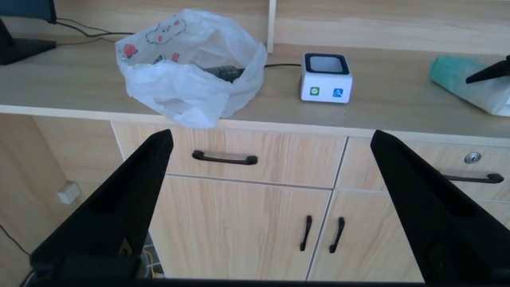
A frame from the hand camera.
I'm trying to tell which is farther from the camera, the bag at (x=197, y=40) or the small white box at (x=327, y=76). The bag.
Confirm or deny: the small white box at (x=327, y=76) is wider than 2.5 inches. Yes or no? Yes.
